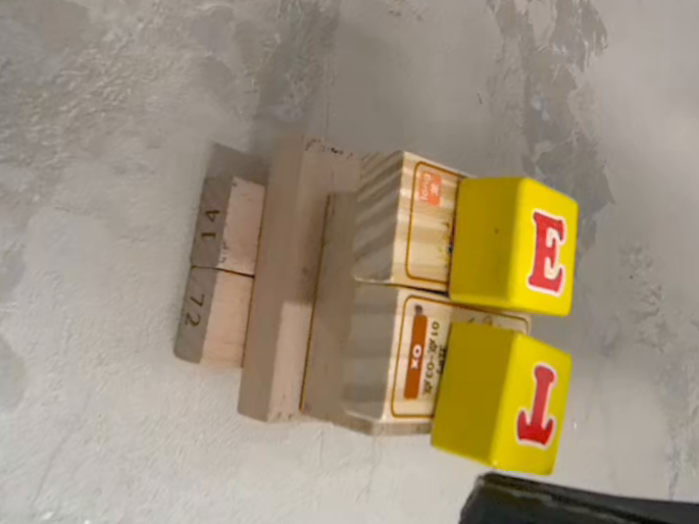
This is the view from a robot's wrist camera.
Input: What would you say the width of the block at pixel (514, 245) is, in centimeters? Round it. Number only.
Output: 3
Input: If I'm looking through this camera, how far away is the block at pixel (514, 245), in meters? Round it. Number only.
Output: 0.16
